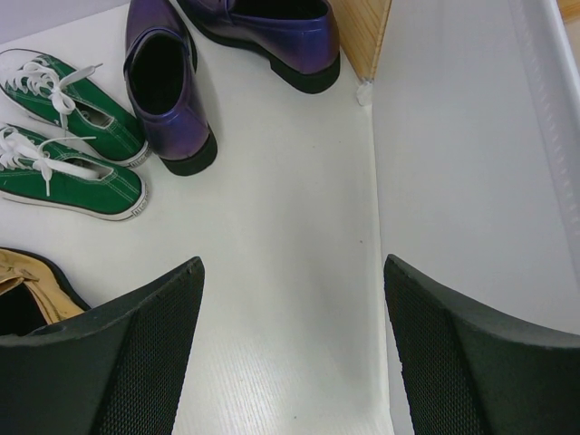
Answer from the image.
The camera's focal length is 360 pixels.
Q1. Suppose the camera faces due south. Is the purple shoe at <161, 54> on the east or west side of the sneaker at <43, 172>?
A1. West.

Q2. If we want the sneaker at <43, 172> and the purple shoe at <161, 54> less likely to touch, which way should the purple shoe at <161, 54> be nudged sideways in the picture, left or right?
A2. Right.

